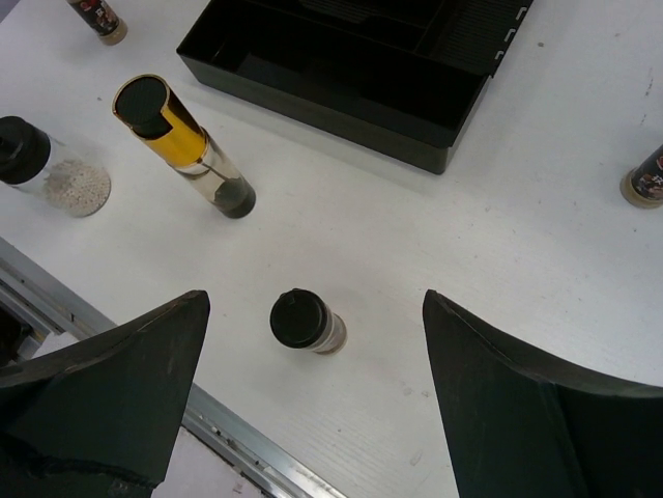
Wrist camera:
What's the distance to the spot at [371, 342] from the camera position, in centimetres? About 36.9 cm.
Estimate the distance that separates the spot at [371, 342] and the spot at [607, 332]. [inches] About 7.8 in.
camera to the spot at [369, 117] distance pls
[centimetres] About 43.2 cm.
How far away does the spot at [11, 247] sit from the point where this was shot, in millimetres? About 478 mm.
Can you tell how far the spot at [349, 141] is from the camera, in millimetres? About 432 mm.
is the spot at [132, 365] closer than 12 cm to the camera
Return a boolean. True
